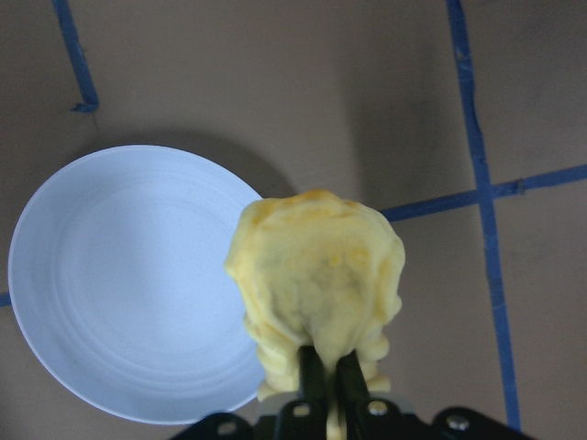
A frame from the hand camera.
Input: From this vantage point, how far off is the point at (109, 181)?
1) 285 millimetres 2) 478 millimetres
Output: 1) 285 millimetres
Input: Estimate the real-world distance between the point at (109, 181) and the point at (358, 133).
1) 82 millimetres 2) 19 millimetres 3) 169 millimetres 4) 40 millimetres
Output: 3) 169 millimetres
Input: The point at (305, 100) — depth?
1) 60 millimetres 2) 281 millimetres 3) 130 millimetres 4) 606 millimetres
Output: 2) 281 millimetres
